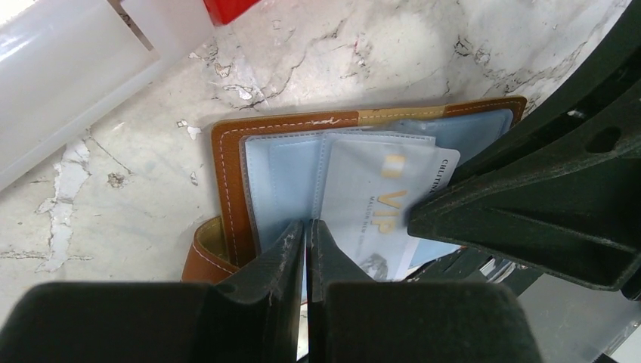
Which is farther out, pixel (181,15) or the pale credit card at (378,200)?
pale credit card at (378,200)
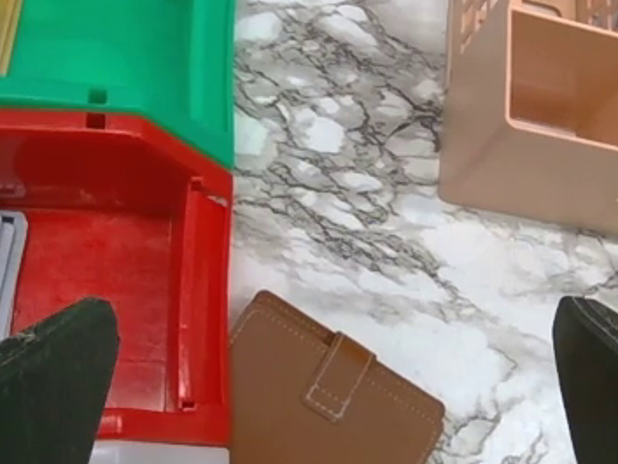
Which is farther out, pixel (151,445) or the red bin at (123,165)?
red bin at (123,165)
